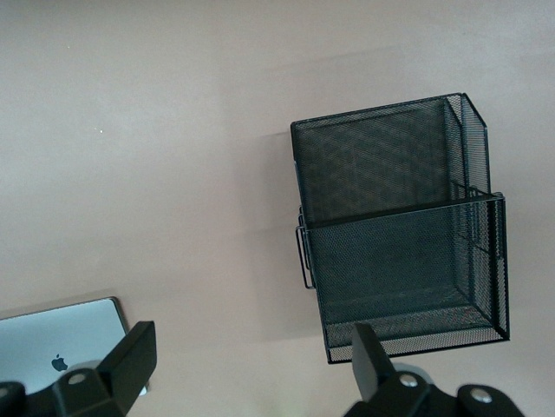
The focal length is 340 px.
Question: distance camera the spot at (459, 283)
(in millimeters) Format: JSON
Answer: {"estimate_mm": 573}

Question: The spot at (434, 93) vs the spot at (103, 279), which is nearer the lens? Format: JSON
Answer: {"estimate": "spot at (434, 93)"}

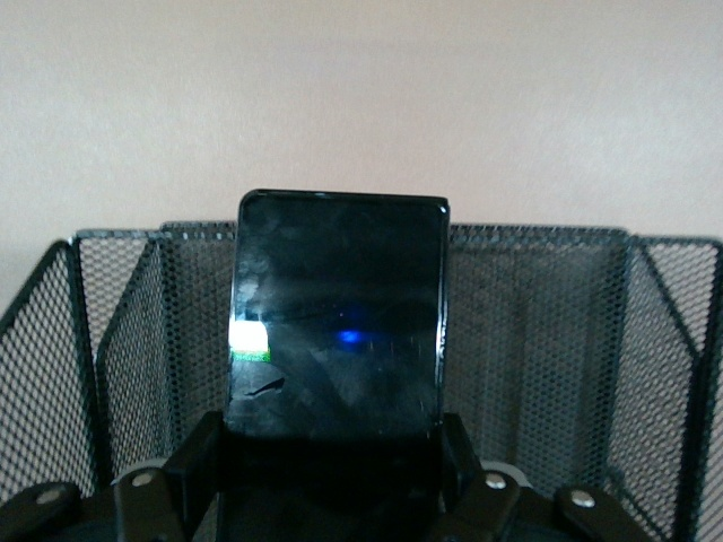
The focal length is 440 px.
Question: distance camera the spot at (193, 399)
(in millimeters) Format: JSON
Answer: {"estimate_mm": 238}

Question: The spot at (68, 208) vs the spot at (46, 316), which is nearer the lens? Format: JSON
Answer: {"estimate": "spot at (46, 316)"}

